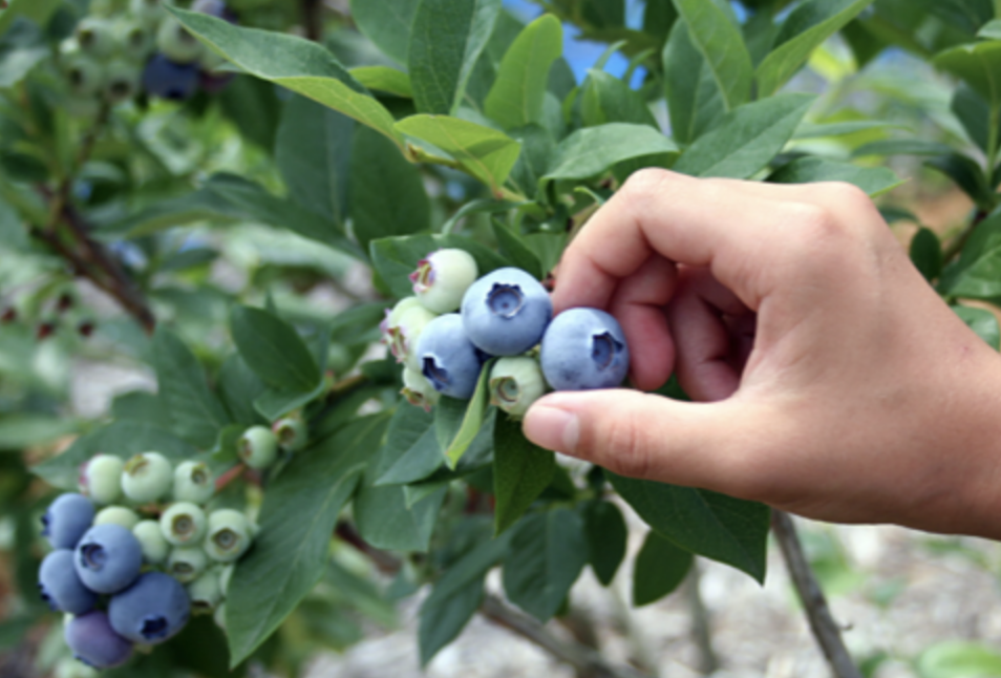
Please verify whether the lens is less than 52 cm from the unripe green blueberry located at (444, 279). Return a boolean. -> True
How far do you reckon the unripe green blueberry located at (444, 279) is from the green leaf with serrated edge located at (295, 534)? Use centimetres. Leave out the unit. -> 9.0
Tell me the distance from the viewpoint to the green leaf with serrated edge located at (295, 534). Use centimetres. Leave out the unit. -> 29.0
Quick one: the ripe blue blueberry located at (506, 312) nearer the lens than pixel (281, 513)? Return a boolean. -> True
